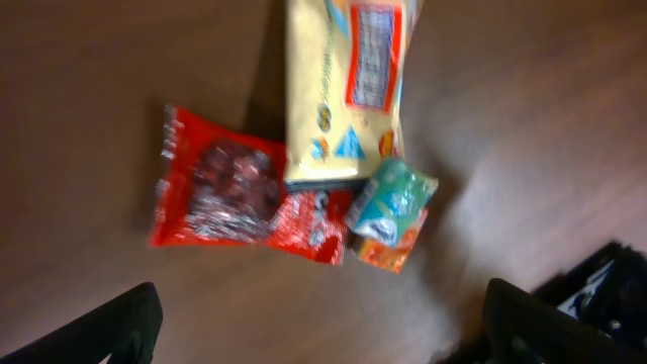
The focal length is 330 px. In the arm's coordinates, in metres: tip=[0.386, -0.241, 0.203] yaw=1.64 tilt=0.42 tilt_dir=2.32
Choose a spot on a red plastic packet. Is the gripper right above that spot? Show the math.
Red plastic packet: pixel (220, 188)
Where the gripper would land: (248, 180)
Error right in the picture: about -0.021 m
Error up in the picture: about -0.005 m
Picture right, in the arm's axes = (cos(yaw), sin(yaw)) = (cos(1.64), sin(1.64)) = (-0.069, 0.998)
Picture up, in the arm's axes = (-sin(yaw), cos(yaw)) = (-0.998, -0.069)
Move = error right * picture right + error up * picture up = -0.021 * (-0.069, 0.998) + (-0.005) * (-0.998, -0.069) = (0.006, -0.021) m
Target = tip + move = (0.386, -0.241) + (0.006, -0.021) = (0.392, -0.262) m
Length of the move = sqrt(0.006^2 + (-0.021)^2) = 0.022 m
Lined up (within 0.02 m)? 0.022 >= 0.02, so no
